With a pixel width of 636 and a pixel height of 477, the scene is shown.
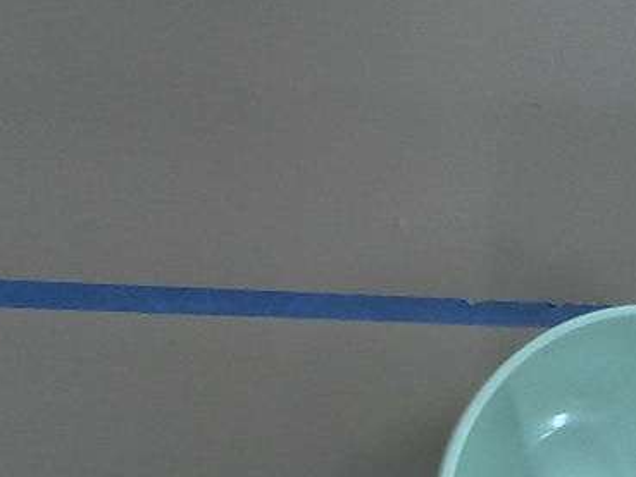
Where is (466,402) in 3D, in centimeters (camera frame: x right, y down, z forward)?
(5.5, 6.0, 29.2)

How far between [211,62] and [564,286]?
0.514 ft

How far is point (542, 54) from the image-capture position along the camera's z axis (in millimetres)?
316

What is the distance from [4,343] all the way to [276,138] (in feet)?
0.40

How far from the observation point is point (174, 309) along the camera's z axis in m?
0.29

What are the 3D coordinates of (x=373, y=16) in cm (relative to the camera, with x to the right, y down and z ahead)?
(2.1, -8.4, 31.2)

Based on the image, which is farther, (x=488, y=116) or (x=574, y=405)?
(x=488, y=116)

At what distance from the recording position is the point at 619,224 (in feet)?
1.01

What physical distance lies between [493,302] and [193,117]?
0.428 feet

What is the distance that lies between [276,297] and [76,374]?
0.248 feet

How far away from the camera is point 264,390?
0.29 meters

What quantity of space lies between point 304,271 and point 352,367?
40 millimetres

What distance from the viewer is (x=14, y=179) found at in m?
0.29

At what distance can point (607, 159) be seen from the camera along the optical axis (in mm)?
311

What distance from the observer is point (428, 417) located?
0.29 metres

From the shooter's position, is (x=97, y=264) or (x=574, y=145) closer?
(x=97, y=264)

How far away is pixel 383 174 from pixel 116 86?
0.338 ft

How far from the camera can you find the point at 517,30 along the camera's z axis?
316mm

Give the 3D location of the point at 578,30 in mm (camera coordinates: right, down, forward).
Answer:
(102, -81, 319)

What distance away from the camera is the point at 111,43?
302 mm
